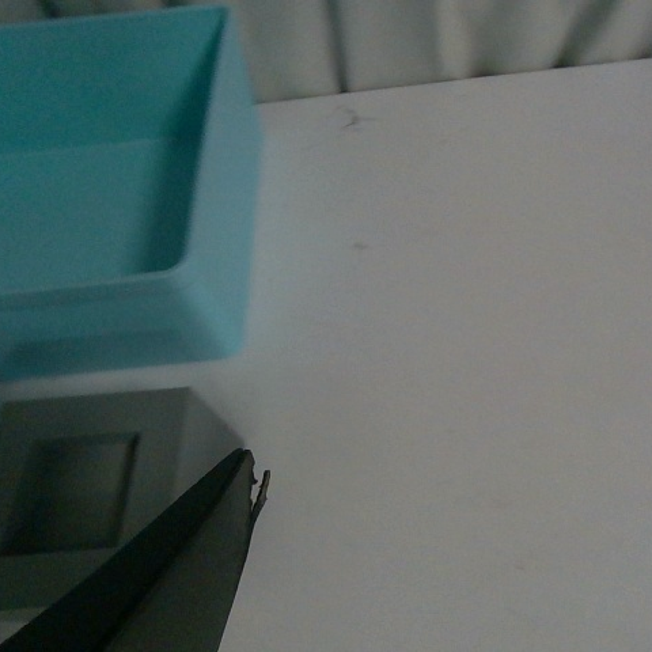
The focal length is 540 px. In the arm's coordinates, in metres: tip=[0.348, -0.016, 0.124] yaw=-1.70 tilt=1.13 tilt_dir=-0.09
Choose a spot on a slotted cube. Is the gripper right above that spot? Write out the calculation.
Slotted cube: at (82, 496)
Where the gripper would land: (448, 610)
Error right in the image ≈ -0.165 m
Error up in the image ≈ 0.037 m
Image right, in the arm's axes = (cos(yaw), sin(yaw)) = (cos(-1.70), sin(-1.70)) = (-0.129, -0.992)
Image up, in the arm's axes = (-sin(yaw), cos(yaw)) = (0.992, -0.129)
Move = error right × image right + error up × image up = -0.165 × (-0.129, -0.992) + 0.037 × (0.992, -0.129) = (0.058, 0.159) m
Goal = tip + move = (0.348, -0.016) + (0.058, 0.159) = (0.406, 0.143) m
Length of the move = √(0.058² + 0.159²) = 0.169 m
Lined up (within 0.02 m)? 0.169 ≥ 0.02, so no
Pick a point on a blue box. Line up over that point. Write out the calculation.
Blue box: at (101, 219)
Where the gripper would land: (448, 610)
Error right in the image ≈ -0.265 m
Error up in the image ≈ 0.273 m
Image right, in the arm's axes = (cos(yaw), sin(yaw)) = (cos(-1.70), sin(-1.70)) = (-0.129, -0.992)
Image up, in the arm's axes = (-sin(yaw), cos(yaw)) = (0.992, -0.129)
Move = error right × image right + error up × image up = -0.265 × (-0.129, -0.992) + 0.273 × (0.992, -0.129) = (0.305, 0.228) m
Goal = tip + move = (0.348, -0.016) + (0.305, 0.228) = (0.653, 0.212) m
Length of the move = √(0.305² + 0.228²) = 0.381 m
Lined up before the move (within 0.02 m)? 0.381 ≥ 0.02, so no
